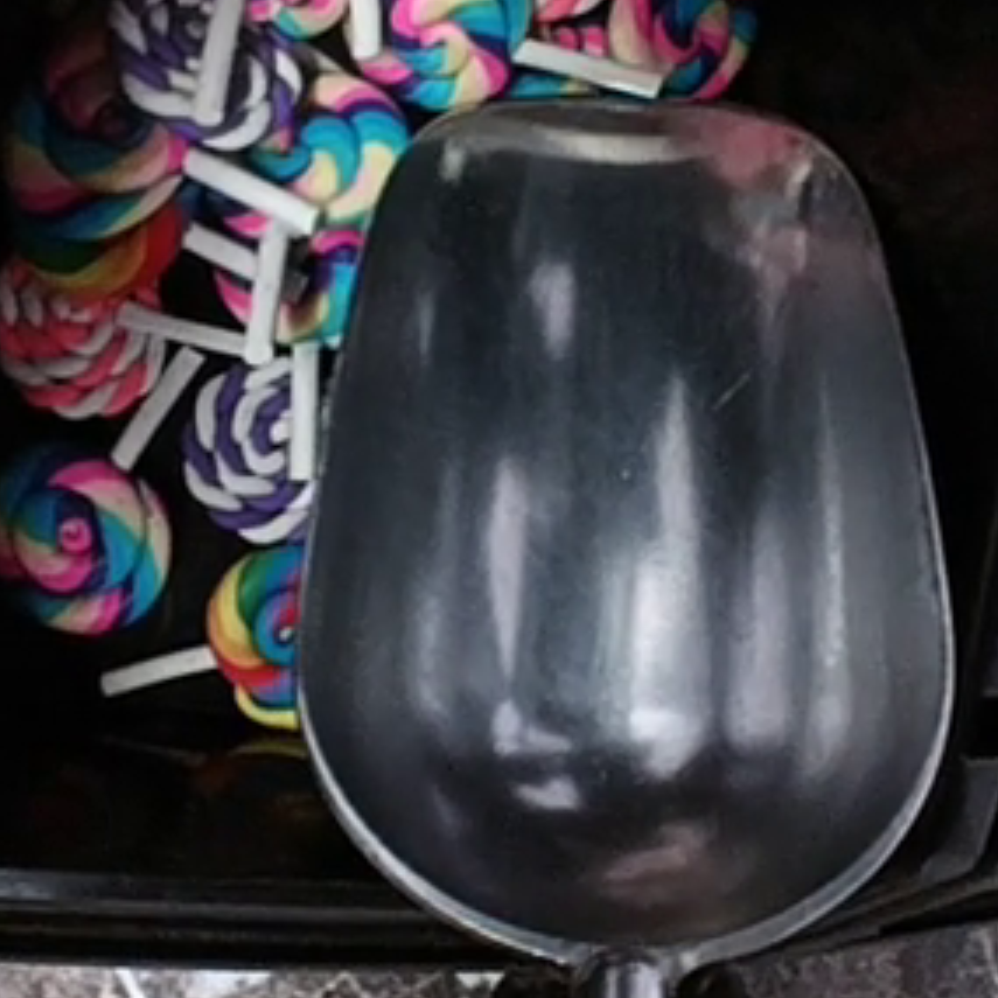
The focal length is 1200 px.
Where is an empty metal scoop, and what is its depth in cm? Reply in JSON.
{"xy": [628, 530], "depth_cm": 9.5}
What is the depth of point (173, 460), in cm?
15.0
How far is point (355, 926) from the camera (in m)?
0.13
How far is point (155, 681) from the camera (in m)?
0.15
